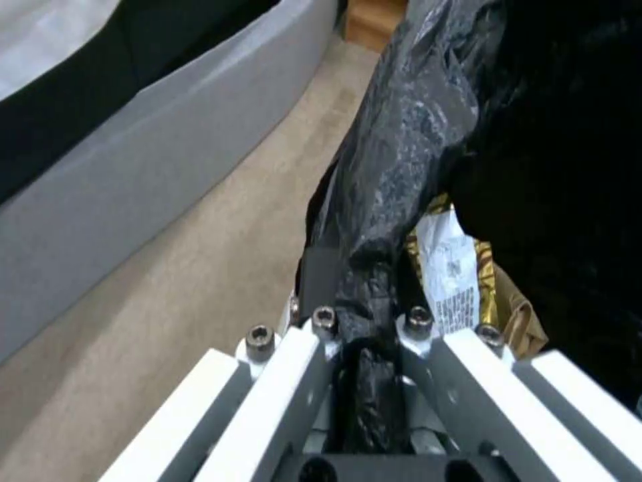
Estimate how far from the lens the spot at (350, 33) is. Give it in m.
approximately 1.003 meters
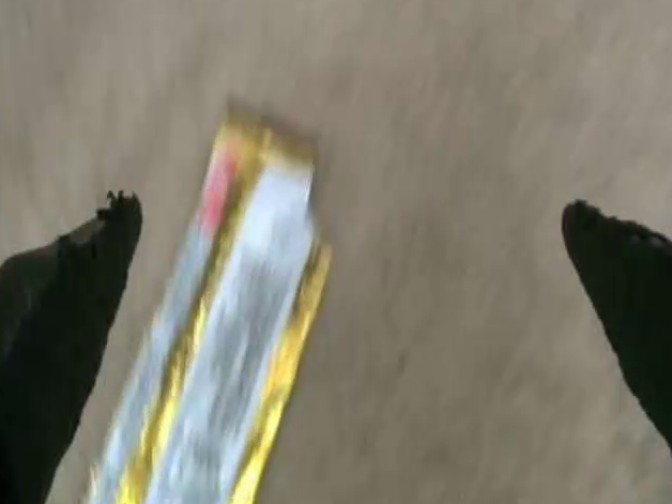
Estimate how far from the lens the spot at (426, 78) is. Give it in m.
approximately 0.285 meters
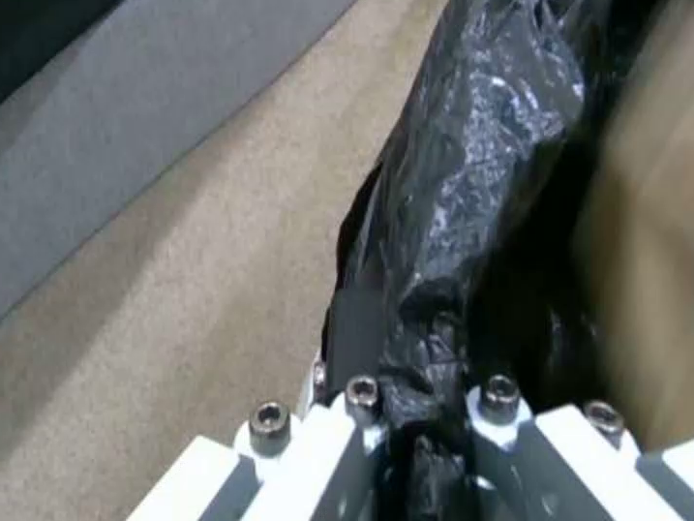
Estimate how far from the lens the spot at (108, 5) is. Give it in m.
approximately 0.467 meters
